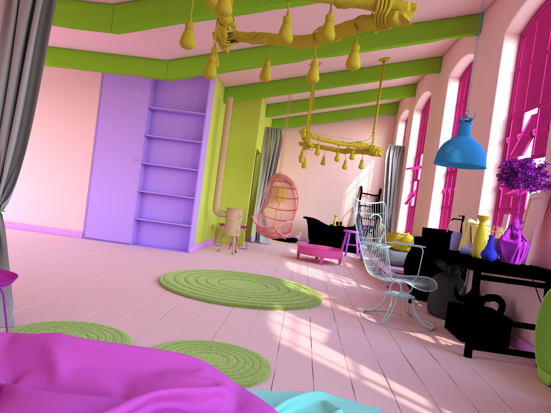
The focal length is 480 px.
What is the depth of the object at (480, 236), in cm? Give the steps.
Endpoints: (484, 215), (477, 258)
True span: about 38.8 cm
Span in the image = sqrt((484 - 477)^2 + (258 - 215)^2) = 44 px
Depth = focal length * true span / span in the image = 480 * 38.8 / 44 = 423.3 cm
